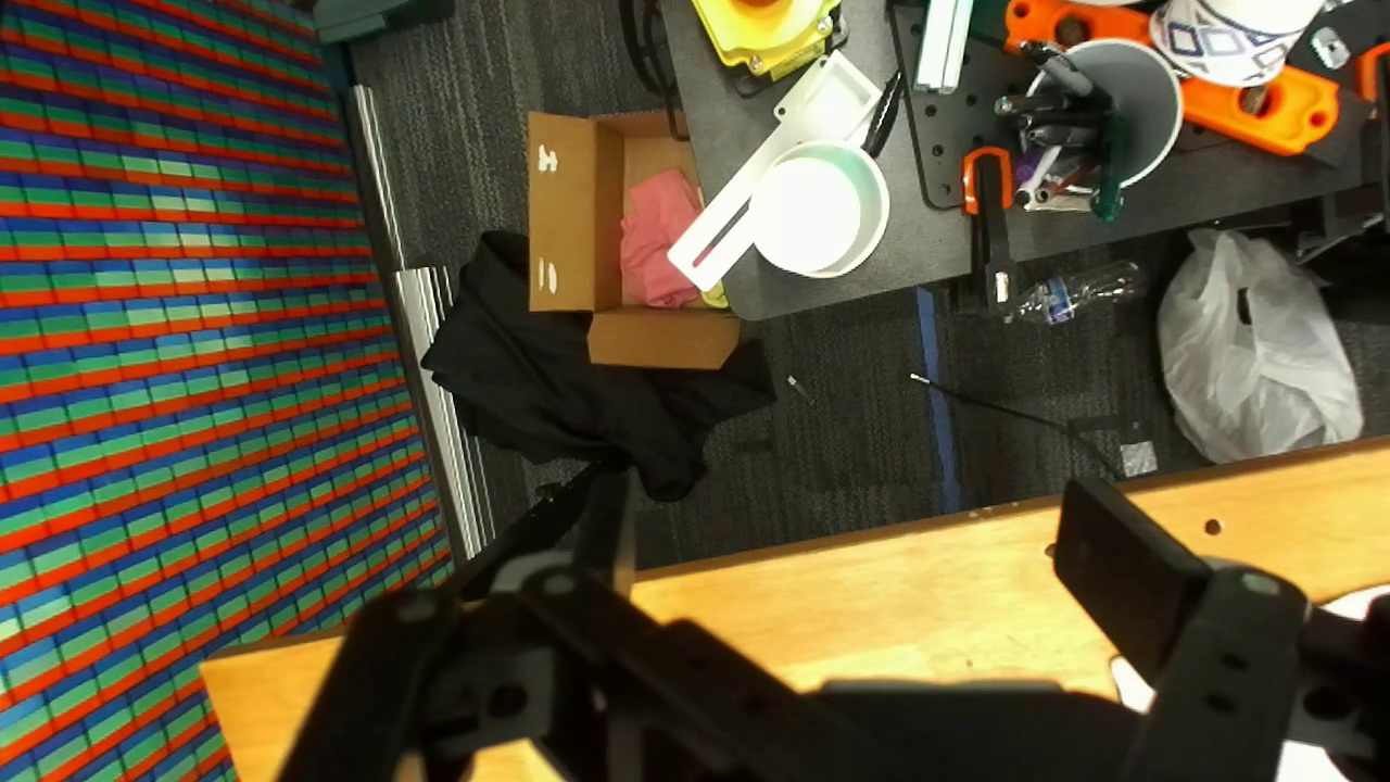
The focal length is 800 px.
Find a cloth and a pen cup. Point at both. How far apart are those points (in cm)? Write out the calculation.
Cloth: at (552, 405), depth ≈ 134.6 cm
Pen cup: at (1126, 68), depth ≈ 43.8 cm
Difference across the image ≈ 52.1 cm
Depth difference = 134.6 − 43.8 = 90.8 cm
Distance = √(difference across the image² + depth difference²) = √(52.1² + 90.8²) = 104.7 cm
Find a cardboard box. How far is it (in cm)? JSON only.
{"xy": [595, 155], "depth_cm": 118.0}
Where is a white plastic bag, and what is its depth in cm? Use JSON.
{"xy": [1262, 383], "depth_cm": 110.3}
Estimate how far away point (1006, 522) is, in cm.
44.6
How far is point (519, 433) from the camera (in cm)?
140.3
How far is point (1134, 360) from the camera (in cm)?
130.1
